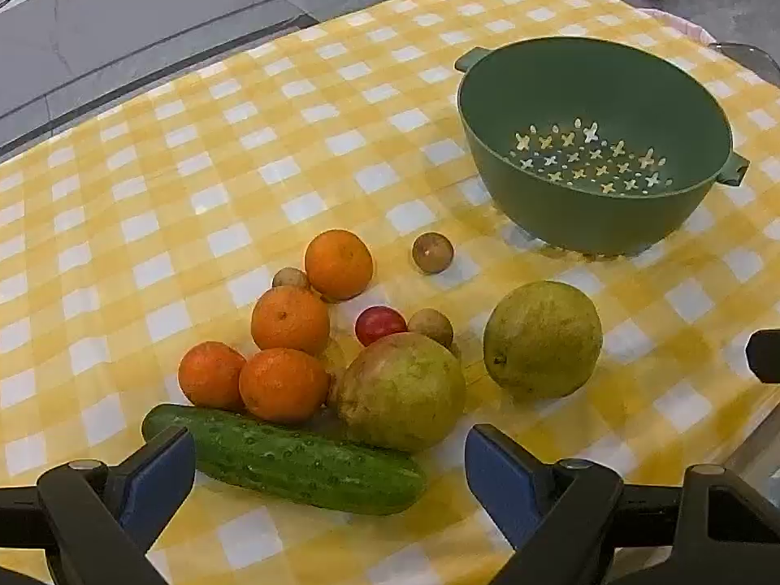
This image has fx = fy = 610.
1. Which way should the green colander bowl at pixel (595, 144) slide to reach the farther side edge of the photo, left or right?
left
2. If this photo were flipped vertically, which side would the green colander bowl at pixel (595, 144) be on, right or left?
right
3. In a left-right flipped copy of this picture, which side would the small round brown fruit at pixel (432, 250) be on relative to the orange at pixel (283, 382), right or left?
left
